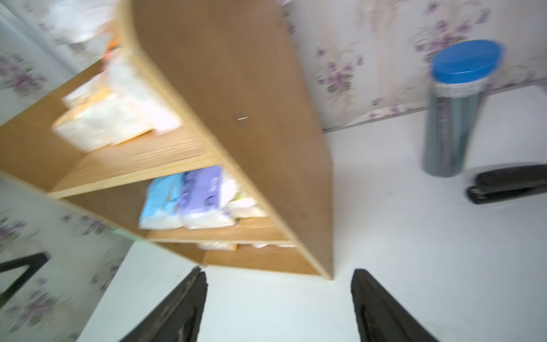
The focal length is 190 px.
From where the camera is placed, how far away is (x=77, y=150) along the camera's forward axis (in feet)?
0.940

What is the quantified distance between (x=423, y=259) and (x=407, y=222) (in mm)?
60

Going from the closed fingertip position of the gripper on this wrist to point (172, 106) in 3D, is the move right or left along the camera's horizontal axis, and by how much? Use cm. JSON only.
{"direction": "left", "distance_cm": 5.7}

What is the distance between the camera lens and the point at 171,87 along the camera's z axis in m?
0.101

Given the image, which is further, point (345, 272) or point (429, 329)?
point (345, 272)

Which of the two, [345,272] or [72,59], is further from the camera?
[72,59]

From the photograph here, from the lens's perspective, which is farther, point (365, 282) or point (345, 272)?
point (345, 272)

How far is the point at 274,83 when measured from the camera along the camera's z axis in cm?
22.6

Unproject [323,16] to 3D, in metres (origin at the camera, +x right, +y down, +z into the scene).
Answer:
(0.108, -0.310, 0.413)

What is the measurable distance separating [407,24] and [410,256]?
1.395 feet

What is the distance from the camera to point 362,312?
0.087m

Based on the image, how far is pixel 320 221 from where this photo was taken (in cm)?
31.9

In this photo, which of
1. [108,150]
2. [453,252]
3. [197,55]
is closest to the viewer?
[197,55]

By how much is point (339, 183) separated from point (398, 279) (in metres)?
0.202

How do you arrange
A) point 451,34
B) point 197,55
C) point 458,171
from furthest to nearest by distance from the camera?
point 451,34 > point 458,171 > point 197,55

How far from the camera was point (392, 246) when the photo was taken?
33.2 cm

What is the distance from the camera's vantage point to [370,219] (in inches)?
14.66

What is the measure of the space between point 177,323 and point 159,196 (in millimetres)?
297

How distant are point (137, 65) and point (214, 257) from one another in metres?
0.446

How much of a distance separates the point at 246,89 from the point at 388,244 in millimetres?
338

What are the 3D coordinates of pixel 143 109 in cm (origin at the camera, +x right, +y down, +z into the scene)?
(-12.6, -5.5, 18.5)

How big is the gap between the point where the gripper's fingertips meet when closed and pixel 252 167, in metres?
0.084

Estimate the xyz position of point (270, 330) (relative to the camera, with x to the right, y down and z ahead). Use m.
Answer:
(-0.006, 0.263, 0.337)

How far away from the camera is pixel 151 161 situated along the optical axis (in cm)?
17.9

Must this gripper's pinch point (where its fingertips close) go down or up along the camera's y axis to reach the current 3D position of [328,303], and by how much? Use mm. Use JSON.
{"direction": "down", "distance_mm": 159}

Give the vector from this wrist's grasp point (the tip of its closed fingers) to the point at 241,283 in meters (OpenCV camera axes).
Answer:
(-0.069, 0.174, 0.314)

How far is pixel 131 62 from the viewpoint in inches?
3.58
